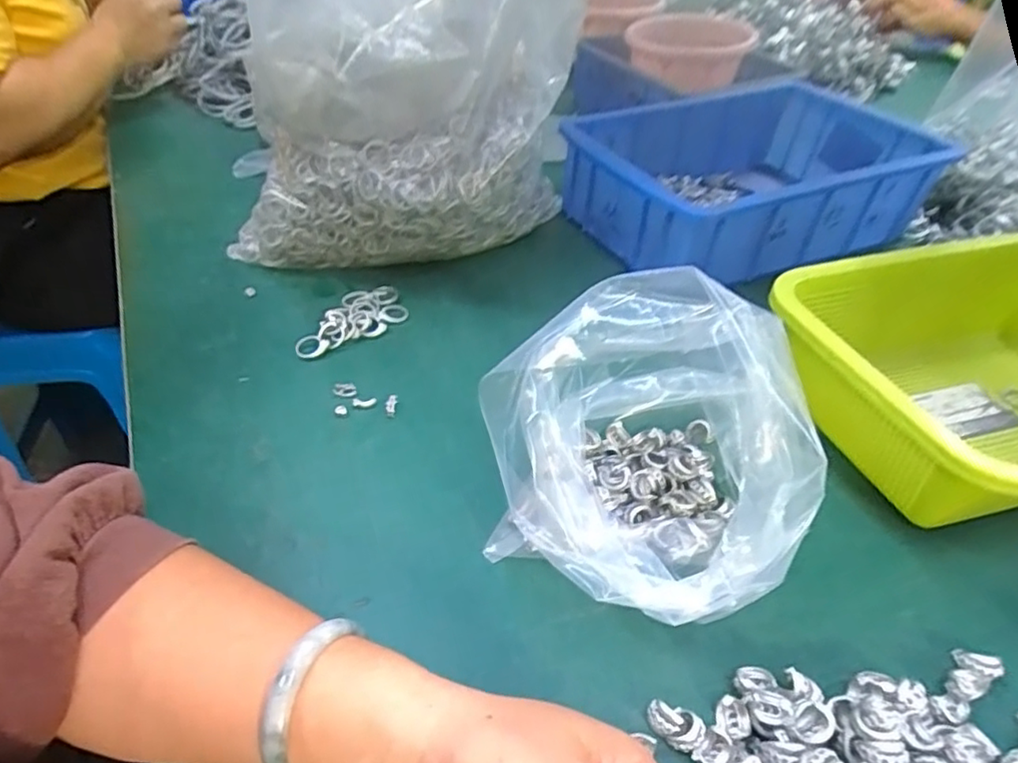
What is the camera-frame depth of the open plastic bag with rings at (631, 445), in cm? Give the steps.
Opposite edges: (676, 266), (674, 626)
Real size parallel to the image plane ≈ 18.1 cm
Apparent size = √((676 − 674)² + (626 − 266)²) = 360 px
Focal length ≈ 620 px
Distance from the camera = focal length × real size / apparent size = 620 × 18.1 / 360 = 31.2 cm
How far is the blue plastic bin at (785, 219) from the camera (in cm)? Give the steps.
Opposite edges: (567, 217), (961, 147)
Real size parallel to the image plane ≈ 37.4 cm
Apparent size = √((961 − 567)² + (217 − 147)²) = 400 px
Distance from the camera = focal length × real size / apparent size = 620 × 37.4 / 400 = 58.0 cm
